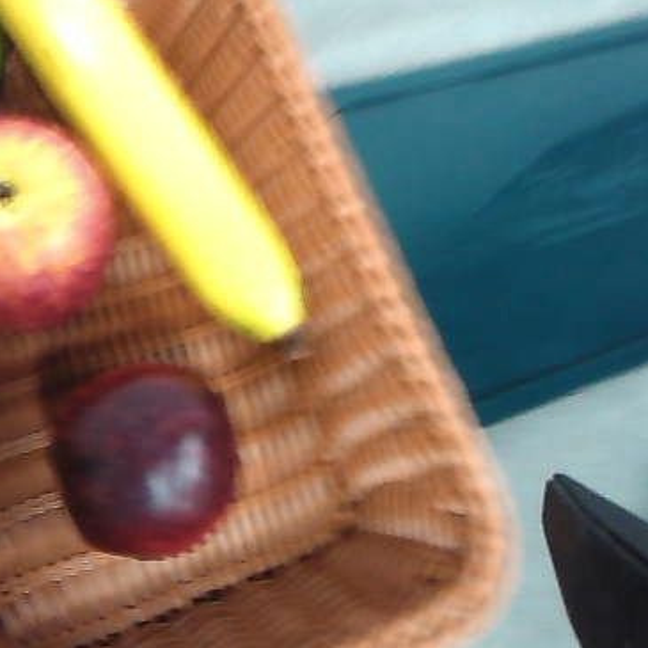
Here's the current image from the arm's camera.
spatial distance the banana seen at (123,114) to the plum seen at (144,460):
12.4 cm.
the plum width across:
5.4 cm.
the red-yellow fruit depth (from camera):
23.9 cm.
